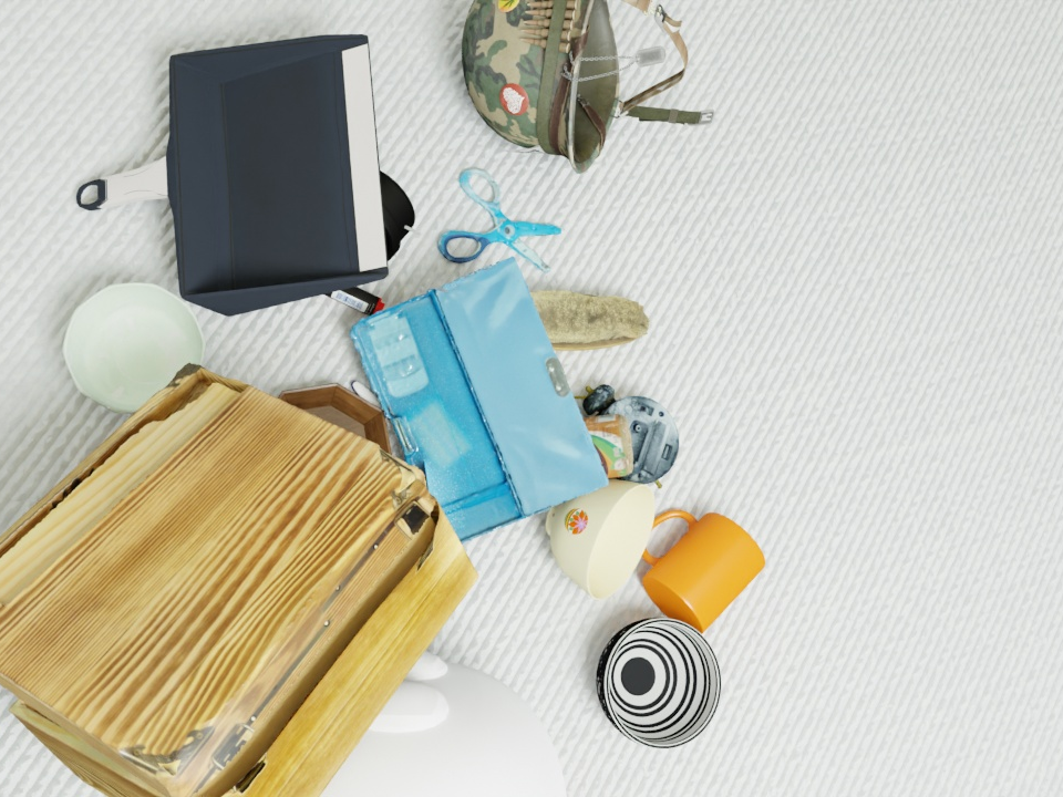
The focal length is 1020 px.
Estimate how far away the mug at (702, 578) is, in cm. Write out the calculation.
Edges: (735, 522), (656, 606)
Physical size ~ 11.5 cm
Size in the image = sqrt((735 - 656)**2 + (606 - 522)**2) = 115 px
Depth = focal length * physical size / size in the image = 1020 * 11.5 / 115 = 102.0 cm
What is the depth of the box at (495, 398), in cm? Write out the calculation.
Edges: (429, 291), (526, 517)
Physical size ~ 22.7 cm
Size in the image = sqrt((526 - 429)**2 + (517 - 291)**2) = 246 px
Depth = focal length * physical size / size in the image = 1020 * 22.7 / 246 = 94.1 cm
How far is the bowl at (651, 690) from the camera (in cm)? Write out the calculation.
Edges: (659, 617), (659, 748)
Physical size ~ 12.7 cm
Size in the image = 748 - 617 = 131 px
Depth = focal length * physical size / size in the image = 1020 * 12.7 / 131 = 98.9 cm
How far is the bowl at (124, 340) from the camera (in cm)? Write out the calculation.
Edges: (76, 387), (187, 304)
Physical size ~ 12.3 cm
Size in the image = sqrt((187 - 76)**2 + (387 - 304)**2) = 139 px
Depth = focal length * physical size / size in the image = 1020 * 12.3 / 139 = 90.3 cm
